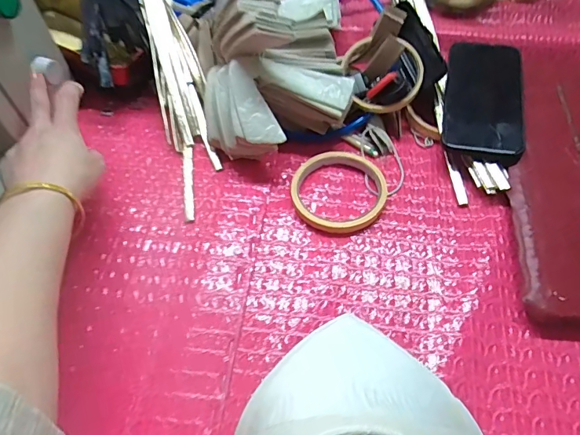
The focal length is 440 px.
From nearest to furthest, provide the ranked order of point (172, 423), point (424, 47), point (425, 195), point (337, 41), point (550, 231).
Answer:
point (172, 423)
point (550, 231)
point (425, 195)
point (424, 47)
point (337, 41)

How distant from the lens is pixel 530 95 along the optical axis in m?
0.458

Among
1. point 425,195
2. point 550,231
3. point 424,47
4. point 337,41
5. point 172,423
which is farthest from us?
point 337,41

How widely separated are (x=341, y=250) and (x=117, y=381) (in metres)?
0.202

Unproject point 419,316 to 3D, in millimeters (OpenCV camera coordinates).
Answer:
(103, 79, 345)

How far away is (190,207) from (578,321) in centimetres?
33.8

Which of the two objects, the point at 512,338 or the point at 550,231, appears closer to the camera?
the point at 512,338

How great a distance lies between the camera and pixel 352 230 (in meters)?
0.397

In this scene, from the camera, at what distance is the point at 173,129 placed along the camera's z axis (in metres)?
0.464

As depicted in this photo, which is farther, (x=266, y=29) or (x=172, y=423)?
(x=266, y=29)

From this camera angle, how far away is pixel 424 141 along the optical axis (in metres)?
0.458

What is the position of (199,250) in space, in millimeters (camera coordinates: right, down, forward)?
(-79, 29, 391)

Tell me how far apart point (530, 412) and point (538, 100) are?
1.046 feet

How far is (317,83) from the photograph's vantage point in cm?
42.8

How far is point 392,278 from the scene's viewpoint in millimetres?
367

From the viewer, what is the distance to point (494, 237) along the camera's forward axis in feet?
1.247

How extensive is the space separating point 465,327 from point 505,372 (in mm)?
41

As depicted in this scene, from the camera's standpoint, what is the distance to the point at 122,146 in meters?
0.476

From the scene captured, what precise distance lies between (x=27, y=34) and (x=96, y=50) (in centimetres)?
6.4

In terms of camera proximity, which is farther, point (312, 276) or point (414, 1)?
point (414, 1)

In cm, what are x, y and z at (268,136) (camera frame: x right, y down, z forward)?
(-1.9, -7.6, 41.0)

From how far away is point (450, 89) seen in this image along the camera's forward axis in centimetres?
47.4

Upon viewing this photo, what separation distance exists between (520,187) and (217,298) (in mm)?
287
